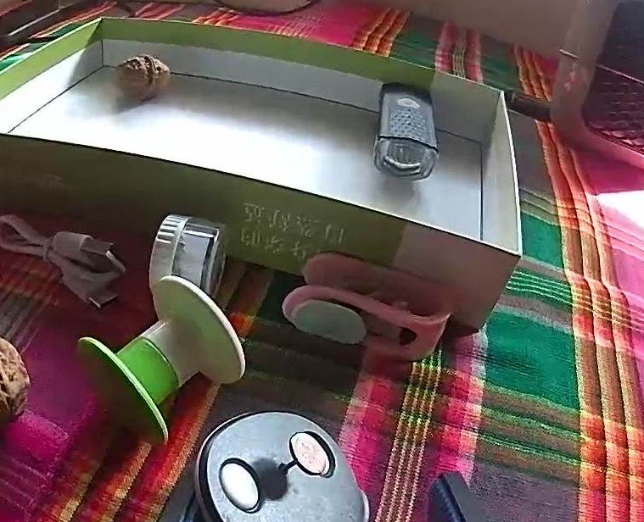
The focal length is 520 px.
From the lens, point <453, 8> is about 50.3 centimetres away.
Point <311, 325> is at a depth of 15.7 centimetres.
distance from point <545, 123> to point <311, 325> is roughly 27.1 centimetres
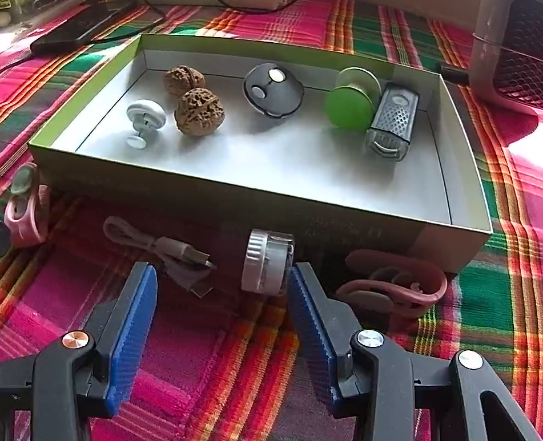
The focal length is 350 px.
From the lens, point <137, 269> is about 10.7 centimetres away.
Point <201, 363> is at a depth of 13.3 centimetres.
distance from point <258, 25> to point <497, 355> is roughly 36.3 centimetres
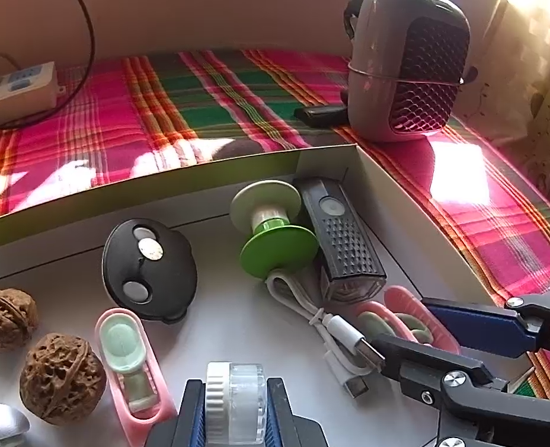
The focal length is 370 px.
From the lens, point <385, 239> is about 19.2 centimetres away.
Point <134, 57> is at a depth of 37.1 centimetres.
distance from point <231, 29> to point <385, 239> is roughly 35.1 centimetres
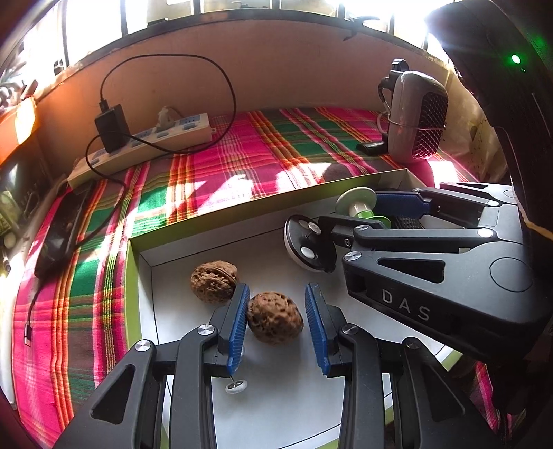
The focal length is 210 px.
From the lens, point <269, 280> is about 13.7 centimetres away.
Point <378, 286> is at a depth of 6.5 centimetres.
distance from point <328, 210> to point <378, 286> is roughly 10.9 centimetres
